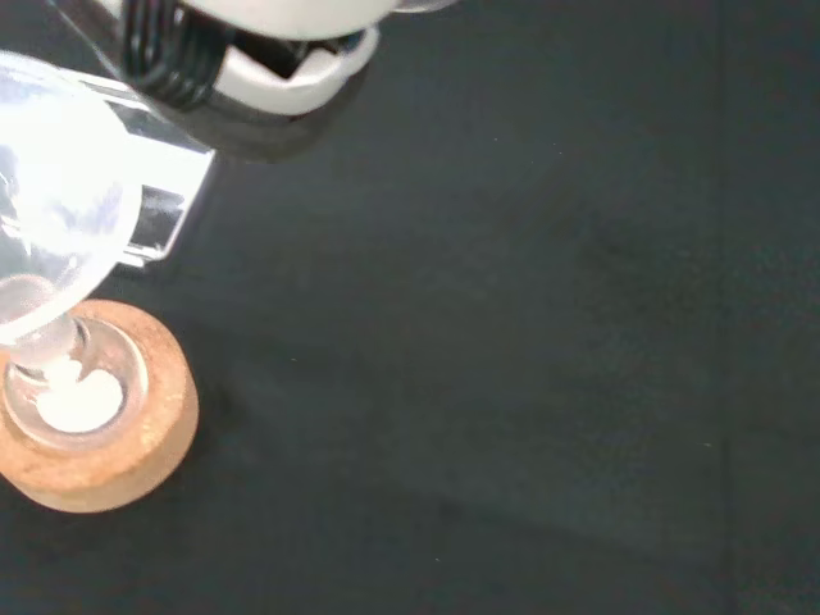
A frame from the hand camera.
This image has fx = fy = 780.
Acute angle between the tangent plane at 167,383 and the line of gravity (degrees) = 87
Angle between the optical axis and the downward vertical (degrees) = 31
